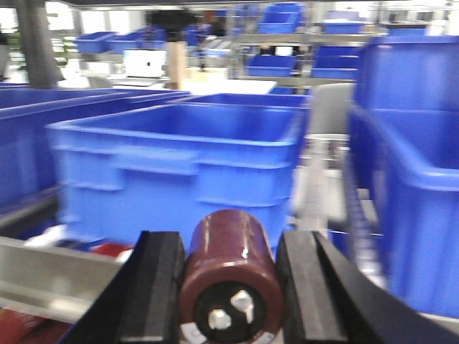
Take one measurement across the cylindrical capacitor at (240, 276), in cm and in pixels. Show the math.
Physical size ≈ 2.6 cm
Endpoints: (183, 276), (277, 276)
Size in pixels = 277 - 183 = 94 px
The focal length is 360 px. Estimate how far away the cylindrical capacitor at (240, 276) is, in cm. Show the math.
Distance from the camera = focal length * physical size / size in pixels = 360 * 2.6 / 94 = 10.0 cm
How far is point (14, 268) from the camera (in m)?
0.472
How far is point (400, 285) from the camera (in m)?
0.381
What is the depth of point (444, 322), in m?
0.371
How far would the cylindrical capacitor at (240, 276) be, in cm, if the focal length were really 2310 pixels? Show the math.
Distance from the camera = focal length * physical size / size in pixels = 2310 * 2.6 / 94 = 63.9 cm
